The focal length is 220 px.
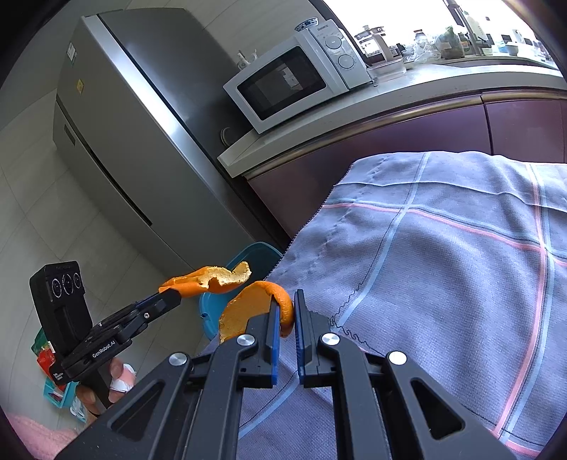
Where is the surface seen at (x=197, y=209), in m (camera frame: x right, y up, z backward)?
(-0.301, 0.120, -0.696)

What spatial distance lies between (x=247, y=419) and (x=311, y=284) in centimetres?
15.3

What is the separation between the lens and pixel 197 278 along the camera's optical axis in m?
0.200

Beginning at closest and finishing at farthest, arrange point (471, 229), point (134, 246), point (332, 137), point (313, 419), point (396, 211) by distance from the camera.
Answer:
point (313, 419) → point (471, 229) → point (396, 211) → point (332, 137) → point (134, 246)

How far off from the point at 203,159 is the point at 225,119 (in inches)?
9.08

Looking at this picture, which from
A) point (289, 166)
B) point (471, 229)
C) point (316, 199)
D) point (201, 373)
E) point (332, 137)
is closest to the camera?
point (201, 373)

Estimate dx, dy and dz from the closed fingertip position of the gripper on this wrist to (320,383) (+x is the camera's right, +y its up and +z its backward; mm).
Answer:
(12, -14, 62)

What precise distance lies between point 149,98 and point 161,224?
1.800 ft

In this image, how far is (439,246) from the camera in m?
0.159

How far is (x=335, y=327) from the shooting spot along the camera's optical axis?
6.81 inches

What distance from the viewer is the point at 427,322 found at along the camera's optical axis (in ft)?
0.429

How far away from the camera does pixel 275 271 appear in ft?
0.907

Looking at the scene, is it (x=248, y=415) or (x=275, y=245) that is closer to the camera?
(x=248, y=415)

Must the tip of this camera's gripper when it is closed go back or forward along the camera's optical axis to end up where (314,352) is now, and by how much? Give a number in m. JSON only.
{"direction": "back", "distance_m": 0.054}

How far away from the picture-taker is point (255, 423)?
14.3 cm

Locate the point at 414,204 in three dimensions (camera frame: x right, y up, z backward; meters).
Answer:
(0.143, 0.045, -0.208)

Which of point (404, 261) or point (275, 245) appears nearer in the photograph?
point (404, 261)

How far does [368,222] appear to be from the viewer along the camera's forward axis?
0.230 metres

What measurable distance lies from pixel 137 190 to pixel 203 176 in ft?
1.262

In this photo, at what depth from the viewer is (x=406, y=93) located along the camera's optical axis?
0.334 meters

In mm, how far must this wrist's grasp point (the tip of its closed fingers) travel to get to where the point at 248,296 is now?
27

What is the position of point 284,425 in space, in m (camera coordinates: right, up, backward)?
(-0.001, -0.146, -0.132)

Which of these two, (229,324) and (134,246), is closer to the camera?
(229,324)

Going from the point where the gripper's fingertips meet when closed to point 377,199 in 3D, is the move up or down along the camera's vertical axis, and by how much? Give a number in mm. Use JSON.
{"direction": "up", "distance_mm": 93}

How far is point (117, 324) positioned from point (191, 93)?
0.761m

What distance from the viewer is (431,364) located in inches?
4.20

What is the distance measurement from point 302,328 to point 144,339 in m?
1.488
